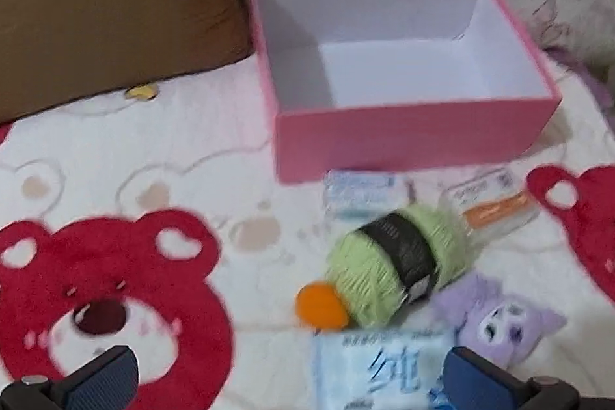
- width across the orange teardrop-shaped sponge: 0.037 m
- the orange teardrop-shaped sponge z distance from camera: 0.392 m
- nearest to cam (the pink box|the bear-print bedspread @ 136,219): The bear-print bedspread
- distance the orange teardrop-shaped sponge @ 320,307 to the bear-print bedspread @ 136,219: 0.203 m
